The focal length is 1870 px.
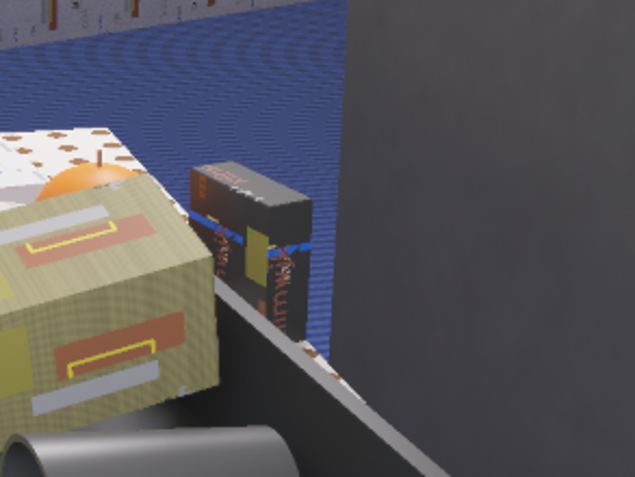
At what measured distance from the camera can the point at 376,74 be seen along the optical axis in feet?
4.526

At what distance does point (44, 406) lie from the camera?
0.762 meters

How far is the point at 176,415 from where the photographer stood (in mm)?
904

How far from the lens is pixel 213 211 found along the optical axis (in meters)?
1.009

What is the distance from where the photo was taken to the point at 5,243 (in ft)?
2.525

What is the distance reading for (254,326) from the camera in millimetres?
826

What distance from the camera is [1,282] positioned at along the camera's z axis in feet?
2.450

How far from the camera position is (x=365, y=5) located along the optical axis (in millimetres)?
1389

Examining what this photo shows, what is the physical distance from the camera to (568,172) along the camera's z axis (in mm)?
1115
